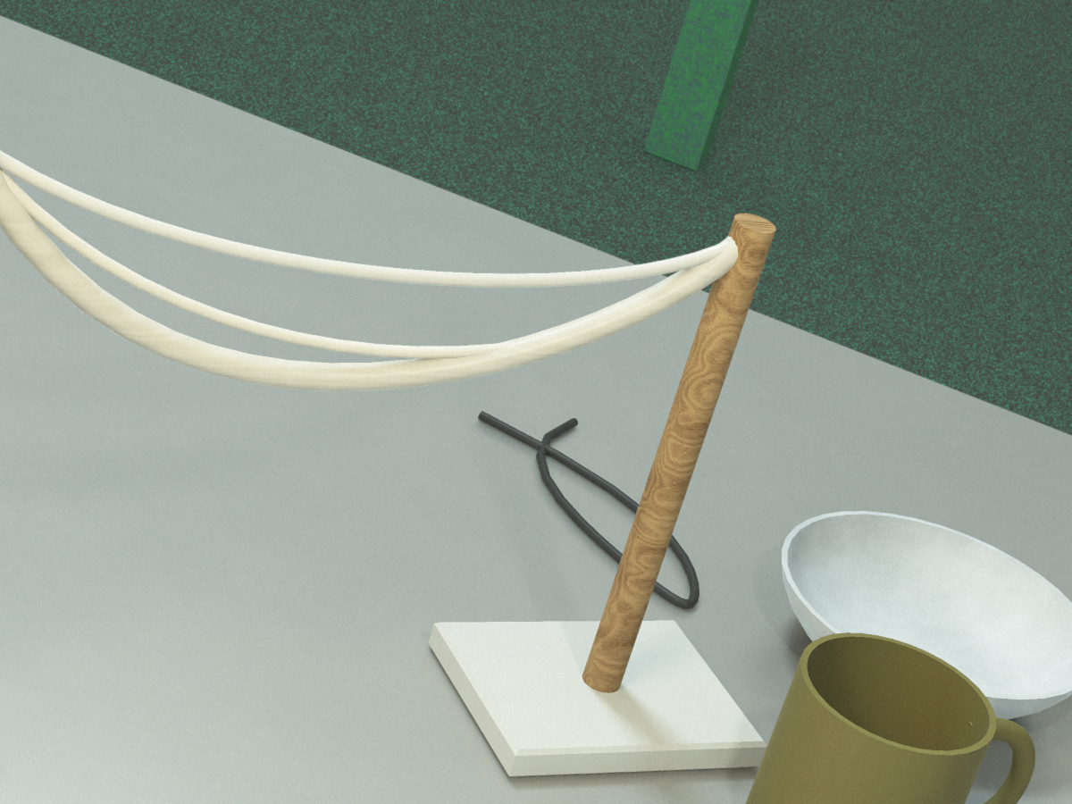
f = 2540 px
1. From where the camera sits, does the bowl located at (934, 601) lie nearer than point (823, 97)?
yep
2. Is point (607, 344) at a shallower depth than point (846, 600)?
nope
3. Which is nearer in depth, point (956, 297) or point (778, 776)?
point (778, 776)
4. Camera-to-point (838, 615) range? (in feet) Just the number.
4.3
5. what's the real distance point (607, 344) to the bowl located at (934, 601)
(in feet) Just the number.
1.0
6. Point (416, 328) — depth? (in feet) Just the number.
4.8
7. Estimate the real-world distance between point (823, 97) and point (838, 615). (in feet) Just the number.
11.0
